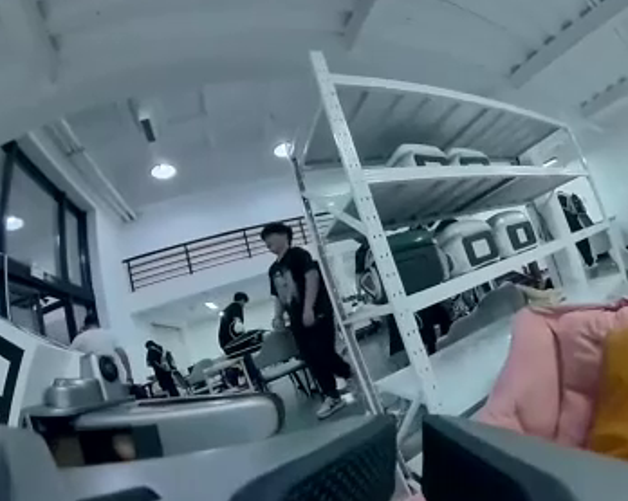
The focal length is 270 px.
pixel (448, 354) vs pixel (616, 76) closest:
pixel (448, 354)
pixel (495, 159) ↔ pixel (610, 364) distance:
2.15 m
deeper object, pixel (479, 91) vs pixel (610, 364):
pixel (479, 91)
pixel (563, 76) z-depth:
2.17 m
